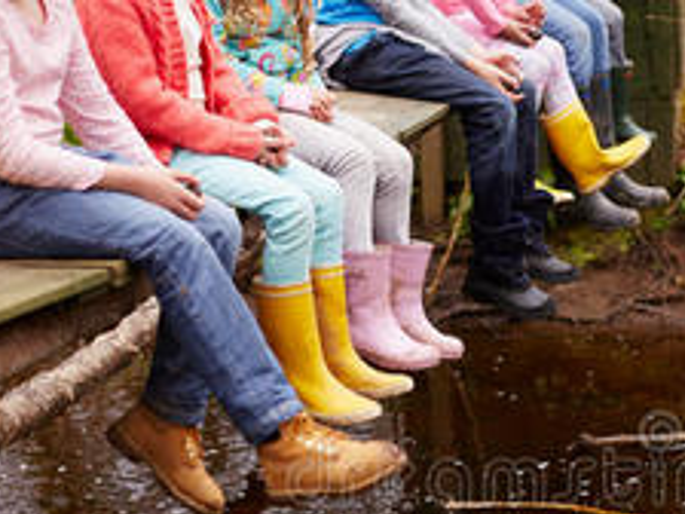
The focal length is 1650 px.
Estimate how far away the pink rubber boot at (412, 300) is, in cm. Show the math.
Endpoints: (404, 243), (442, 360)
Physical span ≈ 30.9 cm
Span in pixels = √((442 − 404)² + (360 − 243)²) = 123 px
Distance from the camera = focal length × physical span / span in pixels = 1650 × 30.9 / 123 = 414.5 cm
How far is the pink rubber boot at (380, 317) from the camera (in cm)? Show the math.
Endpoints: (347, 253), (407, 372)
Physical span ≈ 32.4 cm
Span in pixels = √((407 − 347)² + (372 − 253)²) = 133 px
Distance from the camera = focal length × physical span / span in pixels = 1650 × 32.4 / 133 = 402.0 cm
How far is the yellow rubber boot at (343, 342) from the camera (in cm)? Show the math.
Endpoints: (314, 271), (392, 398)
Physical span ≈ 33.6 cm
Span in pixels = √((392 − 314)² + (398 − 271)²) = 149 px
Distance from the camera = focal length × physical span / span in pixels = 1650 × 33.6 / 149 = 372.1 cm
